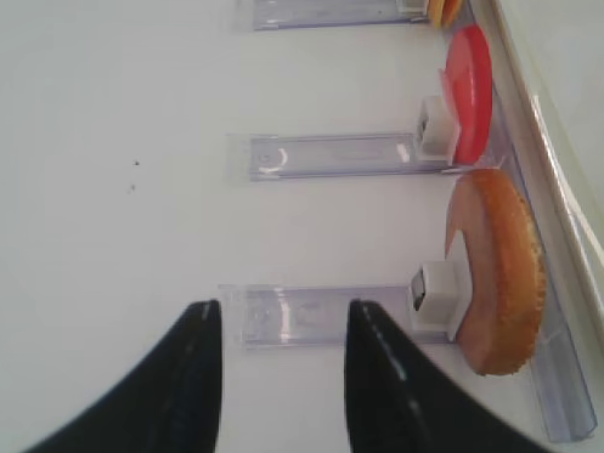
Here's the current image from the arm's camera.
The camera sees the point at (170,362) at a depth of 0.09 metres.
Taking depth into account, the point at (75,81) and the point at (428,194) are 0.25 metres apart.
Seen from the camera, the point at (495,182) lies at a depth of 0.25 metres.
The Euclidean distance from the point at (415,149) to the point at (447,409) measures 0.30 metres.
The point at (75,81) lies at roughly 0.41 metres from the camera.
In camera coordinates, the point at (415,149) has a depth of 0.37 metres.
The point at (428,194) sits 0.36 metres from the camera.
